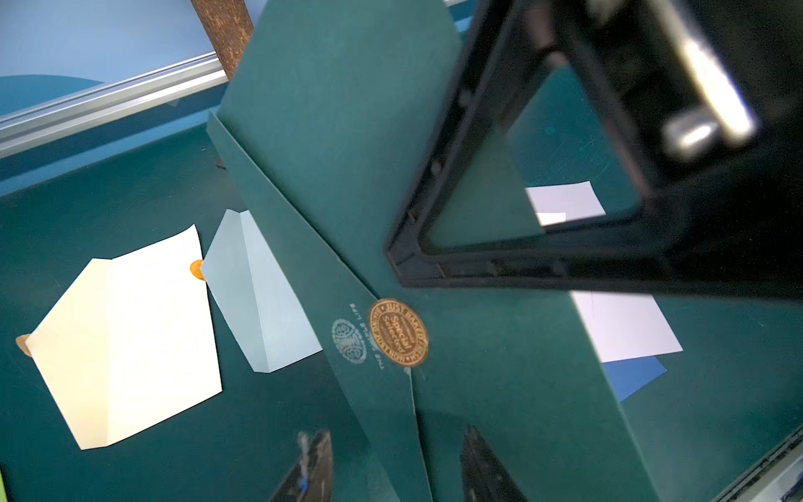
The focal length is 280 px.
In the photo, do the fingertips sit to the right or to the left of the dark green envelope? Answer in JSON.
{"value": "right"}
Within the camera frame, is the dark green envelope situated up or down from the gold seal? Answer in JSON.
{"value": "up"}
